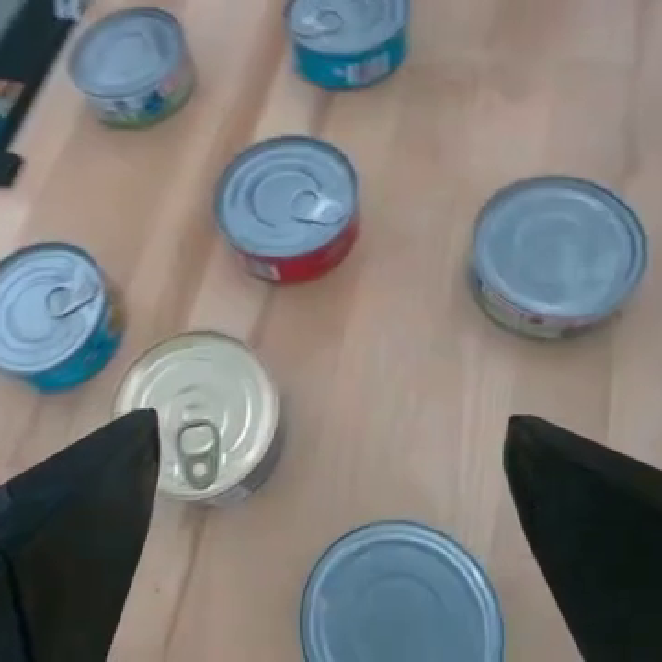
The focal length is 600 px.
Input: Let's figure out how wide the grey tin at x=558, y=249 is.
a. 84 millimetres b. 50 millimetres c. 233 millimetres d. 140 millimetres
Output: a.
Input: Depth check: which is nearer the camera, the grey-topped tin at x=401, y=593 or the grey tin at x=558, y=249?
a. the grey-topped tin b. the grey tin
Output: a.
Input: What is the distance between the camera and the red-sided tin at x=285, y=205?
a. 534 millimetres b. 342 millimetres c. 834 millimetres d. 219 millimetres
Output: b.
Input: how far away is the cream tin at x=194, y=414 from the camera in this shot
a. 290 millimetres b. 162 millimetres c. 90 millimetres
Output: a.
